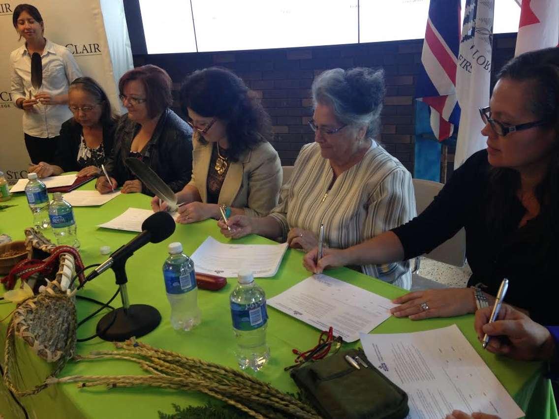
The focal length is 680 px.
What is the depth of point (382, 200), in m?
1.829
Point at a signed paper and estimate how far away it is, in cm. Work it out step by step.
Position in the image: (333, 306)
Edge pixels: (268, 299), (389, 315)
Size in the image = sqrt((389 - 268)**2 + (315 - 299)**2) = 122 px
Real size ~ 27.0 cm
Distance = focal length * real size / size in the image = 680 * 27.0 / 122 = 150.5 cm
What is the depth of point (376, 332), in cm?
139.5
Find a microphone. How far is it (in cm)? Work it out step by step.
Position in the image: (147, 235)
Edge pixels: (83, 283), (171, 217)
Size in the image = sqrt((171 - 83)**2 + (283 - 217)**2) = 110 px
Real size ~ 22.4 cm
Distance = focal length * real size / size in the image = 680 * 22.4 / 110 = 138.5 cm
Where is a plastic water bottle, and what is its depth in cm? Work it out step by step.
Position in the image: (250, 321)
Edge pixels: (245, 270), (254, 370)
Size in the image = sqrt((254 - 245)**2 + (370 - 270)**2) = 100 px
Real size ~ 19.4 cm
Distance = focal length * real size / size in the image = 680 * 19.4 / 100 = 131.9 cm
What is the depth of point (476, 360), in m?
1.292
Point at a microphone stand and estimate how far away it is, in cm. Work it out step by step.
Position in the image: (127, 313)
Edge pixels: (123, 259), (128, 338)
Size in the image = sqrt((128 - 123)**2 + (338 - 259)**2) = 79 px
Real size ~ 16.9 cm
Distance = focal length * real size / size in the image = 680 * 16.9 / 79 = 145.5 cm
